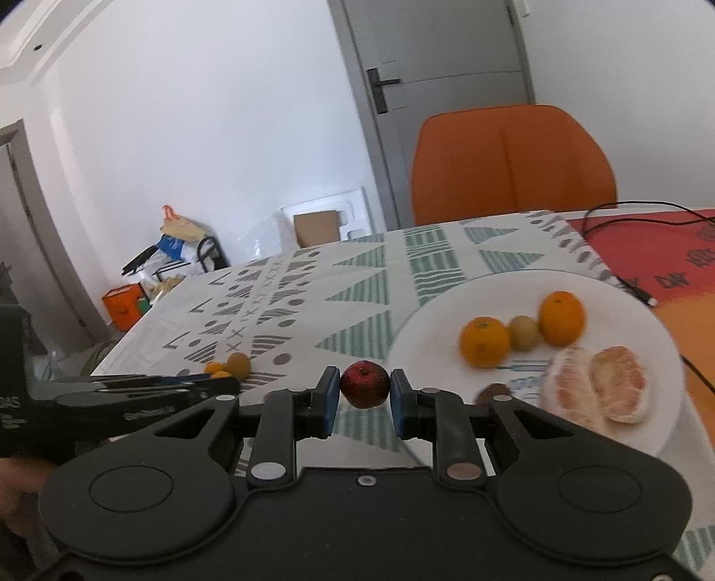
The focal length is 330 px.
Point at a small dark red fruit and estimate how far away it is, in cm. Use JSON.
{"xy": [363, 382], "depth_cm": 12.5}
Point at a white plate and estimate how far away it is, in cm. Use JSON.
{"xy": [425, 343], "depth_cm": 24.1}
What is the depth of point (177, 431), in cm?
7.1
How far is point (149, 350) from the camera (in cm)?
38.8
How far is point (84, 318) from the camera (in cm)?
208.0
